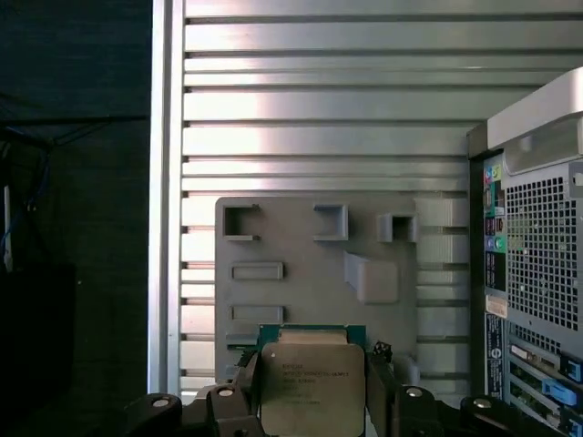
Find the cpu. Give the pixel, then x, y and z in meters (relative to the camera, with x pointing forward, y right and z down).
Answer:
[310, 387], at (0.148, 0.008, 0.068)

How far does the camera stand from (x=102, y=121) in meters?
1.130

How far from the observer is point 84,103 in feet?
4.119

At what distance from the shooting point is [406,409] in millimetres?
101

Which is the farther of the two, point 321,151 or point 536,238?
point 321,151

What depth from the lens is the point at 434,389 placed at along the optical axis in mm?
389

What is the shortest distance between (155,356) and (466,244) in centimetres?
36.3

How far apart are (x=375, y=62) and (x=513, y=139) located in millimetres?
172

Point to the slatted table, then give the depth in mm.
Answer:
[319,91], 400 mm

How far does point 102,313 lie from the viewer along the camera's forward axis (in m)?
1.231

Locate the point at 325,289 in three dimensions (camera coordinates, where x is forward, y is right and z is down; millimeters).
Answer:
(389, 38, 70)

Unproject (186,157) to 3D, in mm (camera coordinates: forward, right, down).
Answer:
(406, -117, -75)

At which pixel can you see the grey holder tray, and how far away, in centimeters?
[301,247], 39.1 centimeters

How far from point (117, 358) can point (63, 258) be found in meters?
0.396

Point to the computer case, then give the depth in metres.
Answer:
(537, 228), 0.289 metres

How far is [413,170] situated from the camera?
1.295 ft

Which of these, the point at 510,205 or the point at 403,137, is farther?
the point at 403,137

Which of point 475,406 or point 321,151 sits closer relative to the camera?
point 475,406

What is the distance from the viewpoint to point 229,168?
15.80 inches

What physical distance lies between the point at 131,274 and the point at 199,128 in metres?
0.980

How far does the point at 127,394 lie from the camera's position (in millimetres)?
1227
